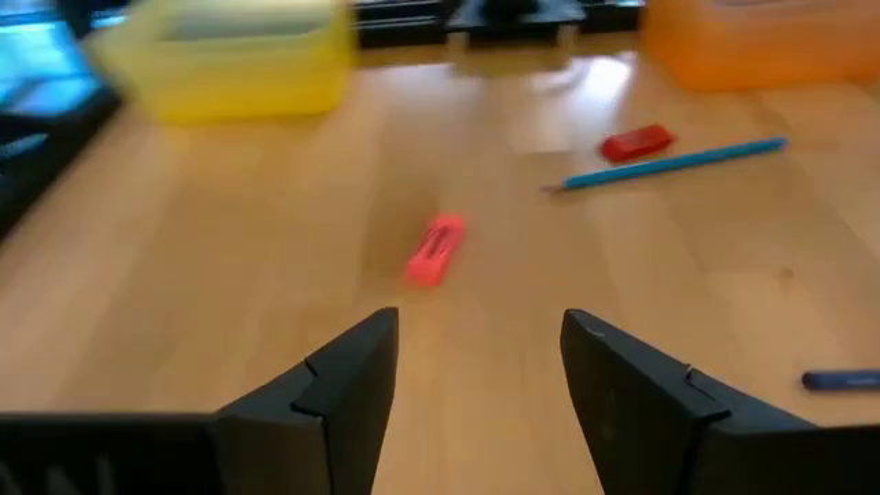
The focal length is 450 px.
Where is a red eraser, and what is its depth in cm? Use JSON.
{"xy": [638, 142], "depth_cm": 30.5}
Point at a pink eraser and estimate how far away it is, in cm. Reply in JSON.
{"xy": [437, 248], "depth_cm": 25.8}
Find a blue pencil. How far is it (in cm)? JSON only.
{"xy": [673, 162], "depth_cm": 29.3}
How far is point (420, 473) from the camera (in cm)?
18.1
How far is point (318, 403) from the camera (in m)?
0.061
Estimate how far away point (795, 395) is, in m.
0.192
